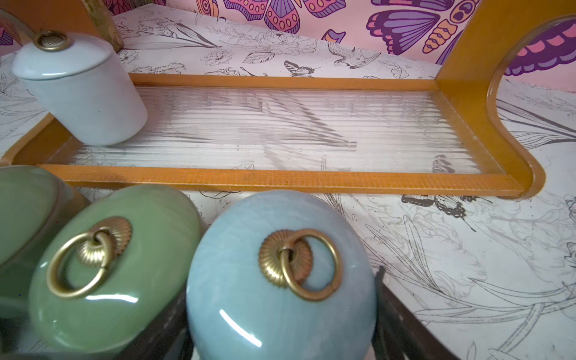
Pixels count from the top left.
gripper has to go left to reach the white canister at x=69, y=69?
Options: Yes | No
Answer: Yes
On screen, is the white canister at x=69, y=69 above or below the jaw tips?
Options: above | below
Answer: above
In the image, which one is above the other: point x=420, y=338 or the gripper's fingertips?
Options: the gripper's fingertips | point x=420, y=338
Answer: the gripper's fingertips
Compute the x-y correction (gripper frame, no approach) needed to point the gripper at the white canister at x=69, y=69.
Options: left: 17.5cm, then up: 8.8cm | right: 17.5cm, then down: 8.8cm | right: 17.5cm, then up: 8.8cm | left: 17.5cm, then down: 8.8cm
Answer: left: 17.5cm, then up: 8.8cm
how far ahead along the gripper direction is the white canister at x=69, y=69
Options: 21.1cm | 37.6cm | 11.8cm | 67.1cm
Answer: 11.8cm
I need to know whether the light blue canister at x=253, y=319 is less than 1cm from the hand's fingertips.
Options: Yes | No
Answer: No
